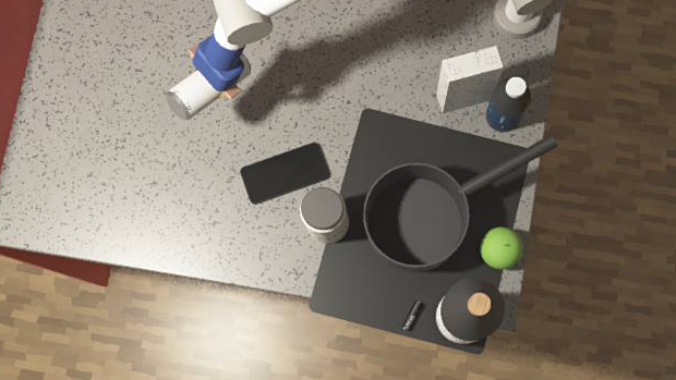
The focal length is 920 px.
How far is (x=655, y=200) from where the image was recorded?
226.9 cm

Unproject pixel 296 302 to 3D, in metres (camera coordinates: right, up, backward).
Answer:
(-0.103, -0.275, -2.267)

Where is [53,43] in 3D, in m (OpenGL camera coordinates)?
(-0.500, 0.259, -1.667)

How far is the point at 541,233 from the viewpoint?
2.268 metres

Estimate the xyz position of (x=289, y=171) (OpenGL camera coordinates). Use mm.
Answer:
(-83, 32, -1591)

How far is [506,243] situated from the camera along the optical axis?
1490 millimetres

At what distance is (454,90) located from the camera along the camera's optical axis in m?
1.486

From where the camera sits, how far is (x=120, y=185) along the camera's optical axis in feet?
5.280

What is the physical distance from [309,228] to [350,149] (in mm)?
211

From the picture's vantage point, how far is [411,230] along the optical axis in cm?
156.3

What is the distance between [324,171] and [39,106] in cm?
51.2

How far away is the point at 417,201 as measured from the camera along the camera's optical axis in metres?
1.572

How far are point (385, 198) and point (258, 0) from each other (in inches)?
19.76

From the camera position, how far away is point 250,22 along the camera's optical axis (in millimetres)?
1182

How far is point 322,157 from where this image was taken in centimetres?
159.3
